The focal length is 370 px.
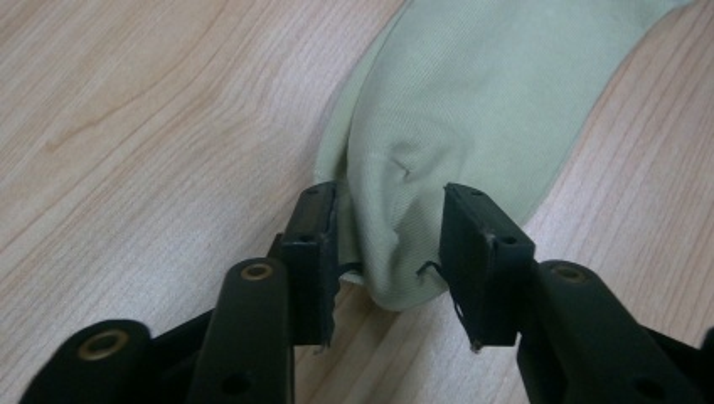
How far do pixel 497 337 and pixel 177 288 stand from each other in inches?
3.65

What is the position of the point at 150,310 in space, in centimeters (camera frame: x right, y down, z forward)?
(-6.3, 3.3, 11.1)

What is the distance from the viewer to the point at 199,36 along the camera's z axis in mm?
132

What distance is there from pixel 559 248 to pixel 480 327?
2.57 inches

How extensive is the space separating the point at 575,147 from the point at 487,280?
0.09 m

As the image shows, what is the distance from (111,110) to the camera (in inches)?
4.91

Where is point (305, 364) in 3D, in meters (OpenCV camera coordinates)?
(-0.016, 0.049, 0.110)

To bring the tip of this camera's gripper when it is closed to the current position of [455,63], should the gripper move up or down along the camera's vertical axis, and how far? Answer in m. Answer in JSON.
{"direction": "up", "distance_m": 0.050}

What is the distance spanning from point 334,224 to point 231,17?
0.10m

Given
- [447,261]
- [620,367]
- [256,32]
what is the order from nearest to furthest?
[620,367] < [447,261] < [256,32]

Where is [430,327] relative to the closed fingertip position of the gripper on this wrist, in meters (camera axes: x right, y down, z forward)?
(0.013, 0.032, 0.001)

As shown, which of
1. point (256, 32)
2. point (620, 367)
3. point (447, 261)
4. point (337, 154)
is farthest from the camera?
point (256, 32)

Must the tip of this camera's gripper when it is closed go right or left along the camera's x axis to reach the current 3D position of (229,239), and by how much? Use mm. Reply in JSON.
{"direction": "left", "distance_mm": 50}

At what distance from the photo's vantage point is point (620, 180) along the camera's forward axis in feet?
0.42

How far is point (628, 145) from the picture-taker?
0.13 m

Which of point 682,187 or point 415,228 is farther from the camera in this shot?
point 682,187

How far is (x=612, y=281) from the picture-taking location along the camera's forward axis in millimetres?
120

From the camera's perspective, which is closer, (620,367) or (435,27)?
(620,367)

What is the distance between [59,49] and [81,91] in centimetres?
1.9

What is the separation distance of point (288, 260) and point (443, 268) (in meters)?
0.04

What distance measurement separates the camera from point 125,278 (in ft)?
0.37

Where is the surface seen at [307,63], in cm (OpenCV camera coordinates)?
(-1.8, -5.0, 13.2)

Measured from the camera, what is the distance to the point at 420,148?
0.341 ft

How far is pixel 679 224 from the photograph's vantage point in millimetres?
125

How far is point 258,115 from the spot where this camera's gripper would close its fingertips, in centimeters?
5.9

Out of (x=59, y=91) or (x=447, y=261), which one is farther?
(x=59, y=91)

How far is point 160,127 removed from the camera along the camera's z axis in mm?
124
